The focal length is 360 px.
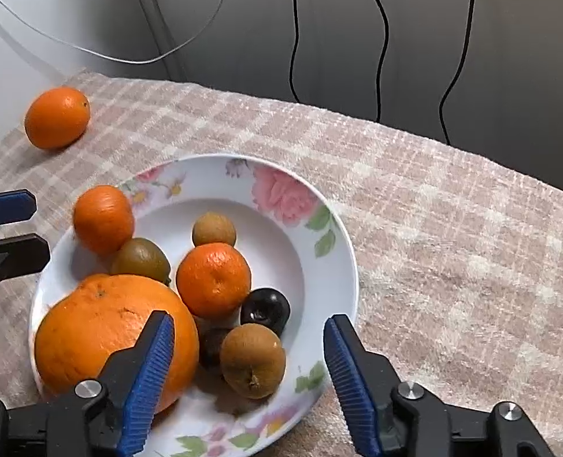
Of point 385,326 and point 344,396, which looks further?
point 385,326

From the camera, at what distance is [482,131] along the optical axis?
33.2 centimetres

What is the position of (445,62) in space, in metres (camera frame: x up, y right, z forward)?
(0.166, 0.168, 0.303)

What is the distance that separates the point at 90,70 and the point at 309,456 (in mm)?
533

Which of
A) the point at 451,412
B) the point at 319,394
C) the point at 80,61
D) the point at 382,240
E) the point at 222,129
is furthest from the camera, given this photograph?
the point at 80,61

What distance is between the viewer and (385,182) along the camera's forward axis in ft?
0.74

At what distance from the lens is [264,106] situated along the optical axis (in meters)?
0.30

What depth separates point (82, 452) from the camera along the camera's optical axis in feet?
0.16

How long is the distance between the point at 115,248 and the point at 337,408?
0.14 m

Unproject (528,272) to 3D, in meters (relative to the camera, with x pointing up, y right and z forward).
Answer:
(-0.025, 0.146, 0.171)

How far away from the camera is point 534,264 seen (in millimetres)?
174

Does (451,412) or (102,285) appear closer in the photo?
(451,412)

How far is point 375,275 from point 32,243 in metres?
0.17

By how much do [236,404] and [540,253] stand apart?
19.3 cm

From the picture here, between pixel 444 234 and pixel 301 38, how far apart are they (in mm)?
305

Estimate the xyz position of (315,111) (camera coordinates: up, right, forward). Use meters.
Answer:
(0.098, 0.029, 0.286)

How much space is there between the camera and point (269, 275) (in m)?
0.19

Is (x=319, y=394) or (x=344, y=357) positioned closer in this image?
(x=344, y=357)

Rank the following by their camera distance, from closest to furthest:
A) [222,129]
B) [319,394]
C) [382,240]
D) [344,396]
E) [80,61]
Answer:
[344,396] < [319,394] < [382,240] < [222,129] < [80,61]

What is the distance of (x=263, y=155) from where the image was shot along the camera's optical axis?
0.26m

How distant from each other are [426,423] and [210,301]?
115 millimetres

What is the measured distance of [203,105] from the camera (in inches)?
12.23

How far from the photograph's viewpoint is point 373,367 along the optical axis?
8.7cm
